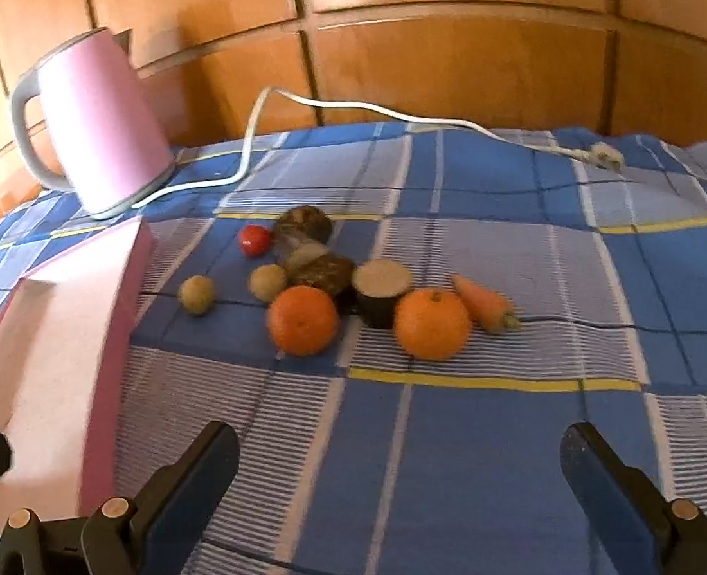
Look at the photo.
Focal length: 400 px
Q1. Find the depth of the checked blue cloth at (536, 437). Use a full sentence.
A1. The checked blue cloth at (536, 437) is at a depth of 16.4 cm.

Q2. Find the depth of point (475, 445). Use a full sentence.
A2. Point (475, 445) is at a depth of 16.8 cm.

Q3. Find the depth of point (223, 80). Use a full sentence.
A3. Point (223, 80) is at a depth of 50.3 cm.

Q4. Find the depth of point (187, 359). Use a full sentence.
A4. Point (187, 359) is at a depth of 23.9 cm.

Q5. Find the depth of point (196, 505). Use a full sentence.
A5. Point (196, 505) is at a depth of 7.6 cm.

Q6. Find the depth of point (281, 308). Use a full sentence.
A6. Point (281, 308) is at a depth of 21.4 cm.

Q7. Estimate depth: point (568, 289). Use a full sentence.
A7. Point (568, 289) is at a depth of 23.2 cm.

